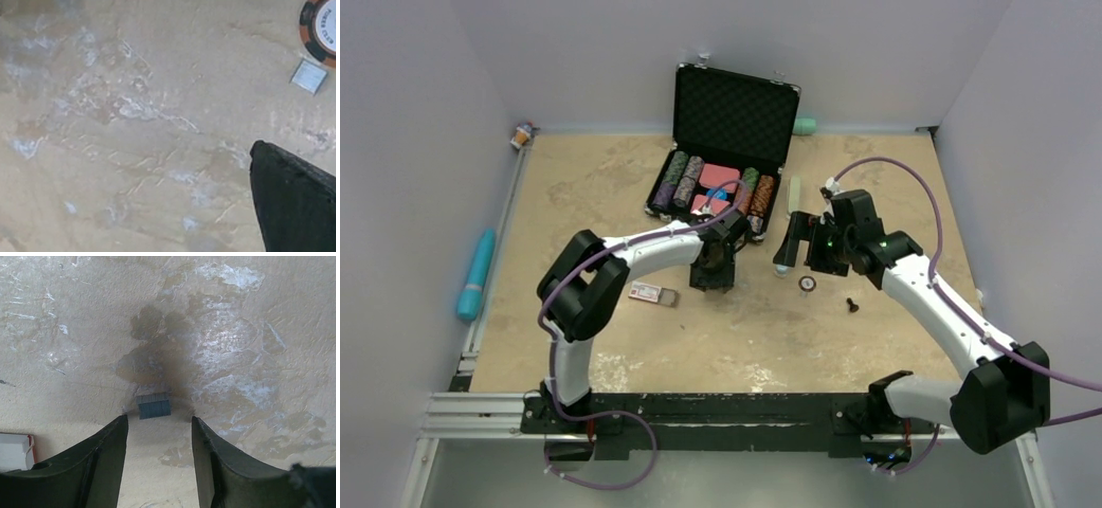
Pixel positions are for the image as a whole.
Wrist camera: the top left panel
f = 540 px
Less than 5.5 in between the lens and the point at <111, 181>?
no

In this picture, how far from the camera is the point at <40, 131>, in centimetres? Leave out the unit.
32.4

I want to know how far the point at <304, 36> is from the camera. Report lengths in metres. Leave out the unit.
0.252

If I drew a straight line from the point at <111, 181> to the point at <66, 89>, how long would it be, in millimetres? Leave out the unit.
60

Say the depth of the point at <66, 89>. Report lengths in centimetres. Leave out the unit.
30.8

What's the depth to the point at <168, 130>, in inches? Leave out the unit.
11.6

